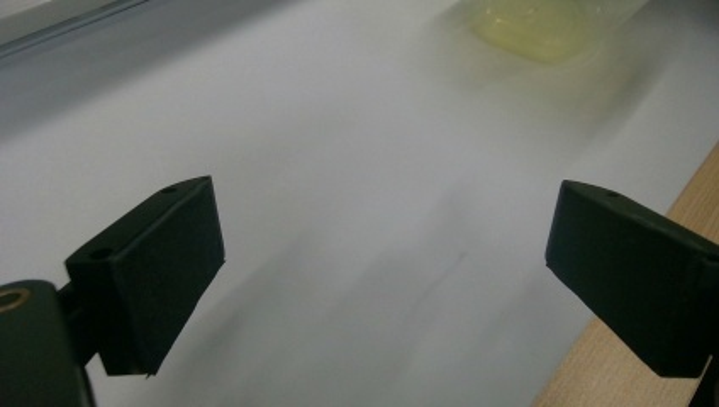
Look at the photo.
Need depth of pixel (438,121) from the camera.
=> 16.3 centimeters
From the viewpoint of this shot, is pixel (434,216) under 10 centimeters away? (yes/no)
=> No
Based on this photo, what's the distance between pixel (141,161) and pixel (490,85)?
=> 15.7 centimeters
